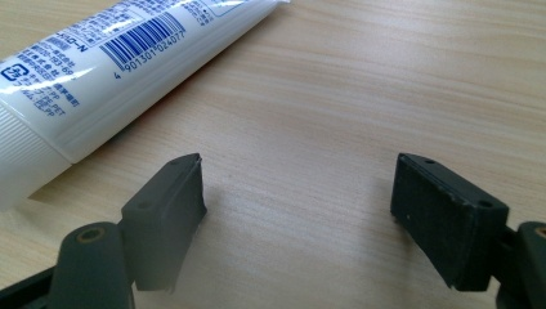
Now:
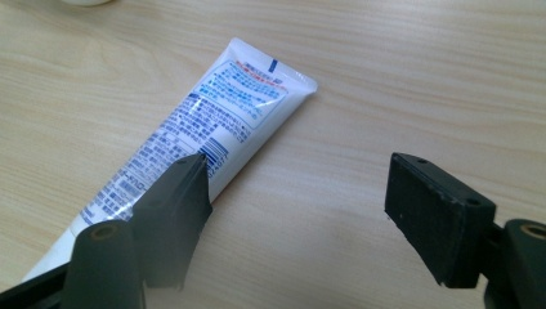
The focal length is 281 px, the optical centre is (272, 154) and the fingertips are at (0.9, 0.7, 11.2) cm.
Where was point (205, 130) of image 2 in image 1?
[160, 6]
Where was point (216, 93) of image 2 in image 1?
out of view
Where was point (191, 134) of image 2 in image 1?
[143, 7]
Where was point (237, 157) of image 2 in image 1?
[196, 41]
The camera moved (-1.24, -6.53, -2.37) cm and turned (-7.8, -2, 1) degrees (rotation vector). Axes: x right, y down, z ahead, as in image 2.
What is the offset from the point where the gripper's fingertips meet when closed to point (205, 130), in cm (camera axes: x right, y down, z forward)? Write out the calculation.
In image 1: (160, 6)
Lens distortion: small
Corrected for the turn = (160, 6) rotated by (7.8, 2, -1) degrees = (159, -42)
Parallax in y = -42 - 130 = -172 px
Pixels from centre = -42 - 154 = -196 px
Depth = (focal length * move down - pixels from centre * move ahead) / parallax = (281 * (-6.53) - (-196) * (-2.37)) / (-172) = (-1834.93 - 464.52) / (-172) = -2299.45 / (-172) = 13.4 cm
Right of the camera = (x - centre x) * depth / focal length = (205 - 272) * 13.4 / 281 = -3.2 cm
Down from the camera = (y - centre y) * depth / focal length = (130 - 154) * 13.4 / 281 = -1.1 cm
Offset = (right, down, depth) - fingertips = (-3.2, -1.1, 13.4) - (0.9, 0.7, 11.2) = (-4.1, -1.8, 2.2) cm
Would closing now pinch that exact spot? no
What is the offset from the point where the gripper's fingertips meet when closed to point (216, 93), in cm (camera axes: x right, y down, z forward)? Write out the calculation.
In image 1: out of view, so can't triangulate
Depth by eye ~ 14.5 cm
Right of the camera = (x - centre x) * depth / focal length = (216 - 272) * 14.5 / 281 = -2.9 cm
Down from the camera = (y - centre y) * depth / focal length = (93 - 154) * 14.5 / 281 = -3.1 cm
Offset = (right, down, depth) - fingertips = (-2.9, -3.1, 14.5) - (0.9, 0.7, 11.2) = (-3.8, -3.8, 3.3) cm
Would closing now pinch that exact spot? no
